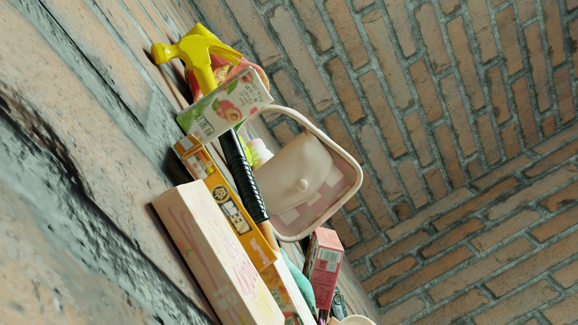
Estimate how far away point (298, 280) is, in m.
0.608
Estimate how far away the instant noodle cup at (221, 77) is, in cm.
74.6
